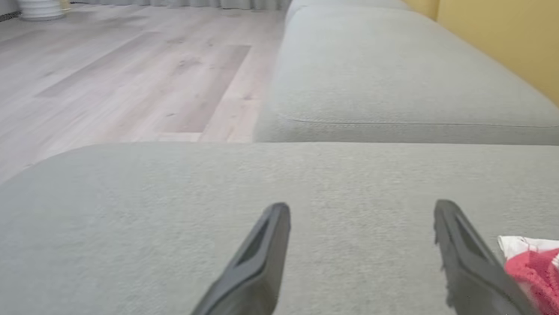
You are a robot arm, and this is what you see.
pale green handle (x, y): not in the image
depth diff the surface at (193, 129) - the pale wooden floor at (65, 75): -538 millimetres
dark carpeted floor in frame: no
